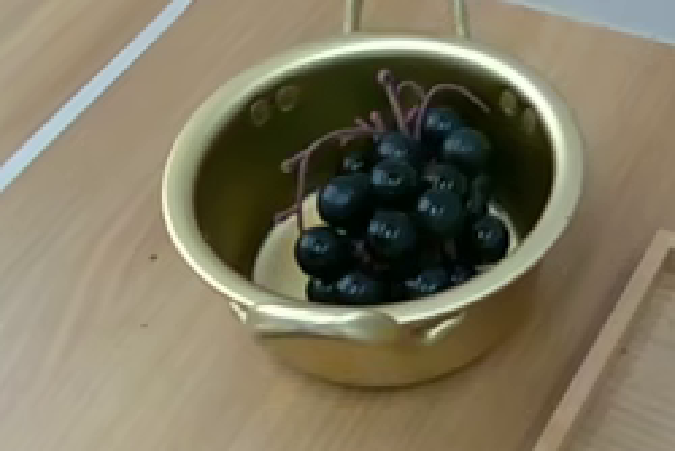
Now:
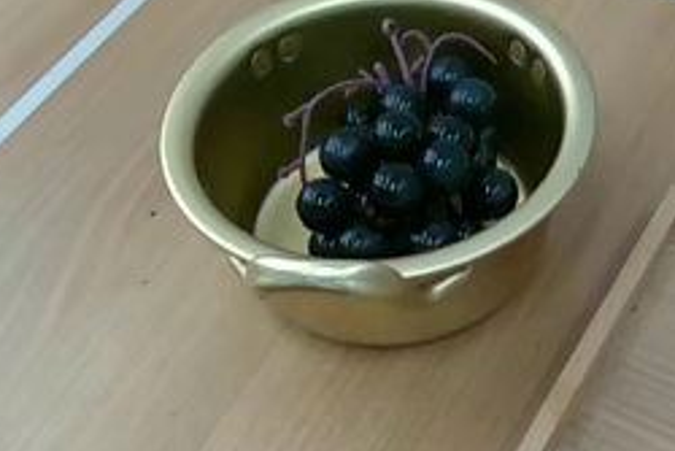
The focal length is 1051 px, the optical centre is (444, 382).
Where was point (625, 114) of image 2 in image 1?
[613, 160]
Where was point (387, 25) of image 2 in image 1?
[382, 76]
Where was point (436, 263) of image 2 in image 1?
[430, 308]
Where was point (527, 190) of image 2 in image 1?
[519, 236]
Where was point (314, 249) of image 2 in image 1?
[312, 295]
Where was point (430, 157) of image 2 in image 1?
[424, 205]
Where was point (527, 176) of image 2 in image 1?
[519, 222]
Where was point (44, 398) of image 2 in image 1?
[47, 439]
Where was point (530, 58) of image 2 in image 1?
[521, 107]
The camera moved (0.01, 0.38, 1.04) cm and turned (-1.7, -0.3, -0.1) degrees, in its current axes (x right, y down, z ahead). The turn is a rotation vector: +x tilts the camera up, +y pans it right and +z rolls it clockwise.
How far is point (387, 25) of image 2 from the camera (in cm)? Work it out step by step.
Match in image 1: (382, 76)
Lens distortion: small
With the camera's turn undone = (382, 76) rotated by (1.7, 0.3, 0.1) degrees = (388, 42)
Shift in y = 42 - 25 = 17 px
Pixels from centre = 42 - 382 = -340 px
Depth = (focal length · move down - pixels from centre · move ahead) / shift = (1051 · 0.38 - (-340) · 1.04) / 17 = (399.38 - (-353.6)) / 17 = 752.98 / 17 = 44.3 cm
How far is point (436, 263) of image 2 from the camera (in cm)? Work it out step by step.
Match in image 1: (430, 308)
Lens distortion: small
With the camera's turn undone = (430, 308) rotated by (1.7, 0.3, 0.1) degrees = (436, 277)
Shift in y = 277 - 263 = 14 px
Pixels from centre = 277 - 382 = -105 px
Depth = (focal length · move down - pixels from centre · move ahead) / shift = (1051 · 0.38 - (-105) · 1.04) / 14 = (399.38 - (-109.2)) / 14 = 508.58 / 14 = 36.3 cm
